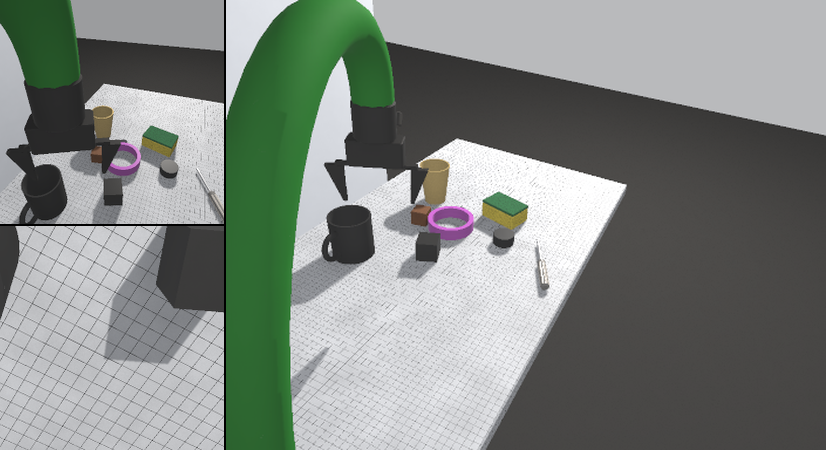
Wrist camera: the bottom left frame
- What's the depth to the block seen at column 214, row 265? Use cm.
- It's 21 centimetres away.
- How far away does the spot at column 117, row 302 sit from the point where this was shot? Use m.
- Depth: 0.25 metres.
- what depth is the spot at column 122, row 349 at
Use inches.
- The spot at column 122, row 349 sits about 10 inches away.
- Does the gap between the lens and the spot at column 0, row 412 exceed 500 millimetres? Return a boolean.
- false
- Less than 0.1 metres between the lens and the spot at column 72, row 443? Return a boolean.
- false
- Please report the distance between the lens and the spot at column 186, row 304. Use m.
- It's about 0.21 metres away.
